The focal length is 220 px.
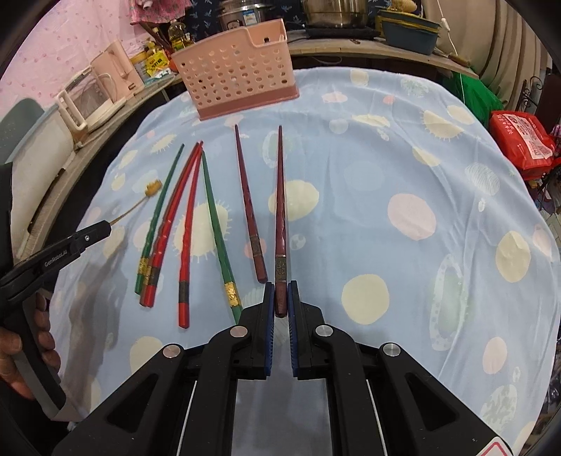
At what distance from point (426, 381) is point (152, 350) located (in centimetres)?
19.1

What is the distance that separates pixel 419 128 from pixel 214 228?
276mm

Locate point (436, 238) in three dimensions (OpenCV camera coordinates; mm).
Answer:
(125, 2, 145)

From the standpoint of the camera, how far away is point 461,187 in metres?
0.152

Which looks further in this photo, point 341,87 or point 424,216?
point 341,87

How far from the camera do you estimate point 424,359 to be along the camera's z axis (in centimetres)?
10.5

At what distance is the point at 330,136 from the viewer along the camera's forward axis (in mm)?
232

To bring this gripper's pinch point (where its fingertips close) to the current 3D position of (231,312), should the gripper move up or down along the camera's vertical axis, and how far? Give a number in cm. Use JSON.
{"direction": "down", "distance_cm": 2.1}

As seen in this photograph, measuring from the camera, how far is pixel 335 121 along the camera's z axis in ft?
0.780

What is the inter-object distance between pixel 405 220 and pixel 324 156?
108mm

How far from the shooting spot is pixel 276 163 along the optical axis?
0.742ft

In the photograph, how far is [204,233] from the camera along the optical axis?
0.197 m

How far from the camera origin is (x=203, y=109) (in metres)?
0.325

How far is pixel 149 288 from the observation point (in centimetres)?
17.3

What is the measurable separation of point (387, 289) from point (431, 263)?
4.3cm

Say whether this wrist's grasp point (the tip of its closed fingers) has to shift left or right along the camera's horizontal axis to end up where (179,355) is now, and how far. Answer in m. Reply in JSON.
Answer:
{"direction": "left", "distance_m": 0.035}

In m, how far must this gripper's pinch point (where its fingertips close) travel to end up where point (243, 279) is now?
0.049

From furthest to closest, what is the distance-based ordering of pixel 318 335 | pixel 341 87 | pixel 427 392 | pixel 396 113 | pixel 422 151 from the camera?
1. pixel 341 87
2. pixel 396 113
3. pixel 422 151
4. pixel 318 335
5. pixel 427 392

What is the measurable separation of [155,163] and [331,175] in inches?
10.71

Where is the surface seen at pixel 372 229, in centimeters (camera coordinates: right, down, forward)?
(7.2, -0.5, 16.3)

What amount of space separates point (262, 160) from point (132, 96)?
701mm

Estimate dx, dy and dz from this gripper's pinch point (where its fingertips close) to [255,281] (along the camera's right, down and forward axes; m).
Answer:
(-0.021, -0.002, 0.035)

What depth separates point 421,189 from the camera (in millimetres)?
169

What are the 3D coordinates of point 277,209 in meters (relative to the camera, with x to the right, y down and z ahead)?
(-0.004, -0.022, 0.179)

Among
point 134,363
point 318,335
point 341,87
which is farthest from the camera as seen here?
point 341,87

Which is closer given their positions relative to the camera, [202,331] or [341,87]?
[202,331]
